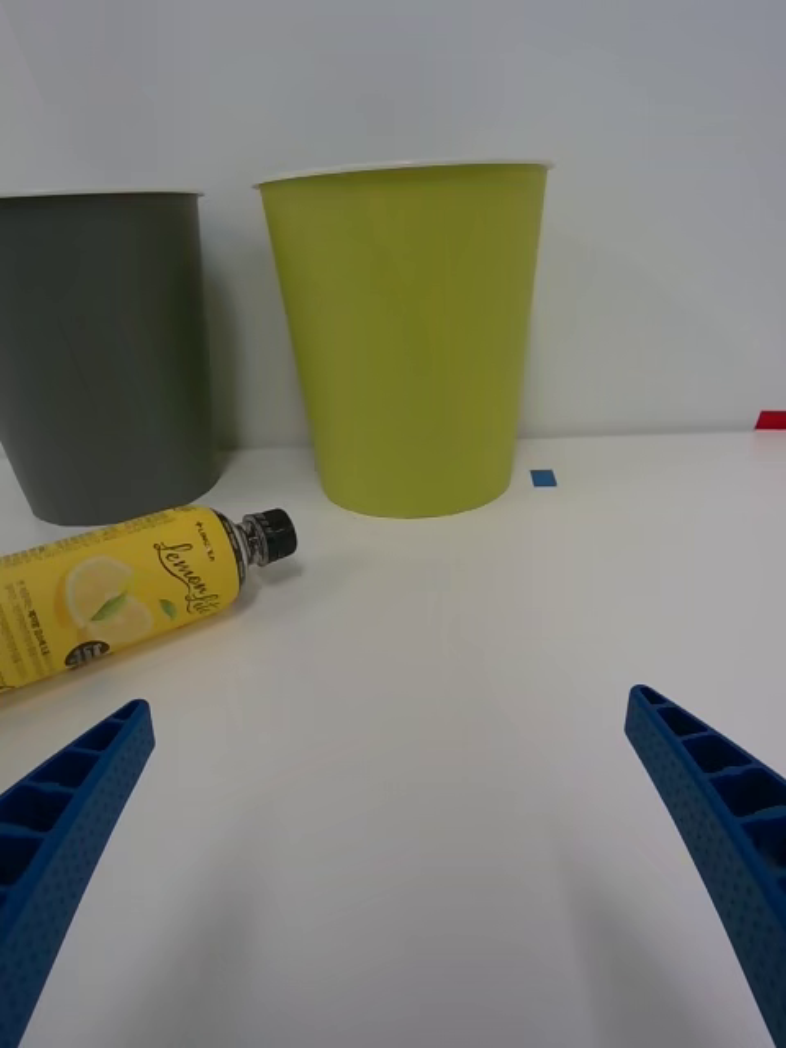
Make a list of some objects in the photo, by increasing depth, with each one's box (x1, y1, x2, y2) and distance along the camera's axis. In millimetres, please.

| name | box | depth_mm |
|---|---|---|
| yellow lemon drink bottle | [0, 508, 296, 693] | 304 |
| yellow-green bin | [259, 162, 549, 517] | 398 |
| dark gray bin | [0, 192, 218, 526] | 462 |

